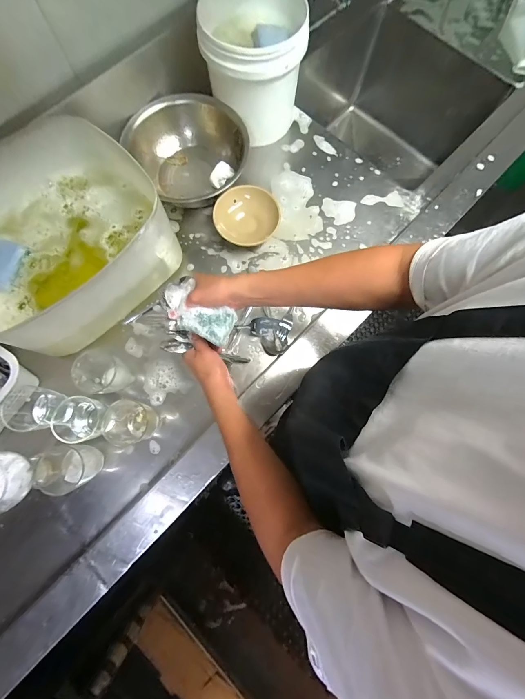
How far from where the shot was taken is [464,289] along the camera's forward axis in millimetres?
289

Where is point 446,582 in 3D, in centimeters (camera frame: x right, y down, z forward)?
(10.6, 13.5, 16.7)

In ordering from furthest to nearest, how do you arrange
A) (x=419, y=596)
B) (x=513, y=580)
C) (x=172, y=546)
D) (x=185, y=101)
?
1. (x=172, y=546)
2. (x=185, y=101)
3. (x=419, y=596)
4. (x=513, y=580)

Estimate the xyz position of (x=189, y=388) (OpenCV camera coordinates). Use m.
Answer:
(-0.149, 0.080, 0.590)

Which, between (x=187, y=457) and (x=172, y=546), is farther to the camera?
(x=172, y=546)

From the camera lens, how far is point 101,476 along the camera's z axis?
1.903ft

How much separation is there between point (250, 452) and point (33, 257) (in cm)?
53.7

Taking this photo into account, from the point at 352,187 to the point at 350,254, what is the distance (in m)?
0.396

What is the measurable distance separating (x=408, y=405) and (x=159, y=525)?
1.603 ft

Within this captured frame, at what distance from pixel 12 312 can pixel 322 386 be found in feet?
1.820

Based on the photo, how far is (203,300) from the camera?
482 millimetres

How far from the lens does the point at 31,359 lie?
0.571 metres

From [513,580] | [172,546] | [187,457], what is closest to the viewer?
[513,580]

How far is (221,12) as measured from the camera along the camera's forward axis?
629 millimetres

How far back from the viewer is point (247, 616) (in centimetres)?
121.6

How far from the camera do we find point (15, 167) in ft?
1.899

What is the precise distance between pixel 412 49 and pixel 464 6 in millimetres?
246

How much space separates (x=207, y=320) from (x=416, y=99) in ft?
3.481

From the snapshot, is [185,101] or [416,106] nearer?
[185,101]

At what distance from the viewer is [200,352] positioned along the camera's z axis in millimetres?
505

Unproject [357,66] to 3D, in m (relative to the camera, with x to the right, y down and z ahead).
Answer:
(0.328, -0.974, 0.995)

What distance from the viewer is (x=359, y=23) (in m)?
0.843

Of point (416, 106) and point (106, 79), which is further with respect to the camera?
point (416, 106)
